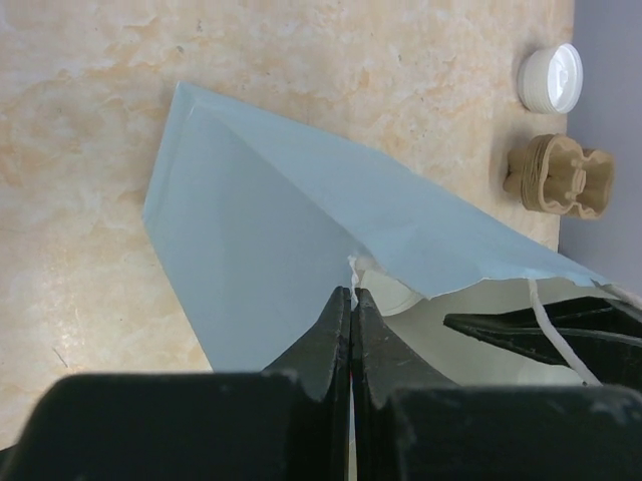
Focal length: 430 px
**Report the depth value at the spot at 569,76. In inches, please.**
The spot at 569,76 sits about 23.6 in away.

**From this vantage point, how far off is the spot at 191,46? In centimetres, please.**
The depth is 36.1 cm.

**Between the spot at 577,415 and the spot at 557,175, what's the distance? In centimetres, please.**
About 65.3 cm, straight-line.

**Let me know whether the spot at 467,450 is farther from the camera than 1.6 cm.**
yes

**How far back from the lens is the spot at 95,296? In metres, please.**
I'd say 0.356 m.

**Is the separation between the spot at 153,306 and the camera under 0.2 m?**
no

